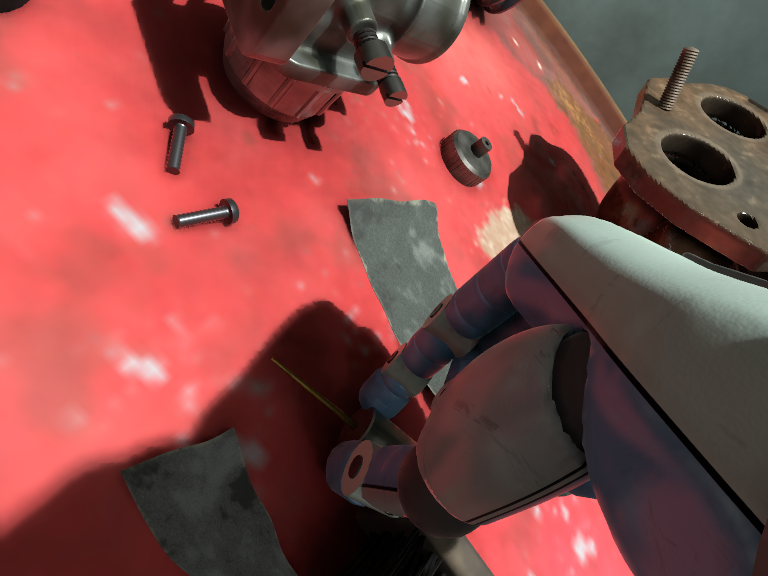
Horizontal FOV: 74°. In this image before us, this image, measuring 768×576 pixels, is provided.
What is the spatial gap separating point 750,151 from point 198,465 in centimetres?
30.3

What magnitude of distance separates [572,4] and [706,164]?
1.182 metres

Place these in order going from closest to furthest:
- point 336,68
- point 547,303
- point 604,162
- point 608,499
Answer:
point 608,499 < point 547,303 < point 336,68 < point 604,162

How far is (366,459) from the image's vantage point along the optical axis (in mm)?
121

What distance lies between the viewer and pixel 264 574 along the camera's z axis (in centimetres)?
12.5

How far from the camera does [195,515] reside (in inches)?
4.77

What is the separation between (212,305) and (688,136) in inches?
10.10

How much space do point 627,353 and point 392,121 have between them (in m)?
0.203

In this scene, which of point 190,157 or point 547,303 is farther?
point 190,157

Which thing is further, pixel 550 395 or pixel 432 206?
pixel 432 206

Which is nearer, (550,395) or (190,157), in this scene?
(550,395)

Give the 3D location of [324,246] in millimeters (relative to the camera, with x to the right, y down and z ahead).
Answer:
(-21, -15, 183)

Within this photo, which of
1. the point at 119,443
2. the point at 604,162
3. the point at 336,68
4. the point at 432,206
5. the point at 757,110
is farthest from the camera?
the point at 604,162

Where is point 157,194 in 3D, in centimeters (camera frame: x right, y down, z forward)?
(-6.6, -2.7, 14.7)

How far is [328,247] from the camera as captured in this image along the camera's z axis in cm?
18.4

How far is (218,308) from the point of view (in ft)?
0.480

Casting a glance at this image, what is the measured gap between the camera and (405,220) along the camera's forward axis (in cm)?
21.6

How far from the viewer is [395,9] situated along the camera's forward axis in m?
0.165

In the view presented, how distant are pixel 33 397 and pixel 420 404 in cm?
11.8

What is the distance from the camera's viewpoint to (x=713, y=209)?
22.9cm

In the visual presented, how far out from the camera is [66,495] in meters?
0.107

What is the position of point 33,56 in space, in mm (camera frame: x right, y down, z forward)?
(-96, -63, 139)

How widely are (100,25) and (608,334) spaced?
0.562ft
